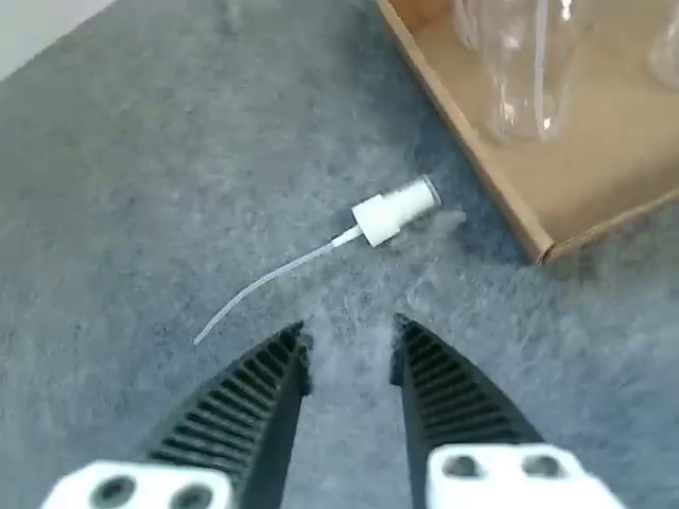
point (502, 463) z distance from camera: 2.9 inches
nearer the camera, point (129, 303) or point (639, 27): point (639, 27)
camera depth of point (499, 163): 9.3 inches
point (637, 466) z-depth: 7.9 inches
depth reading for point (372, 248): 10.0 inches
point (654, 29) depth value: 8.9 inches
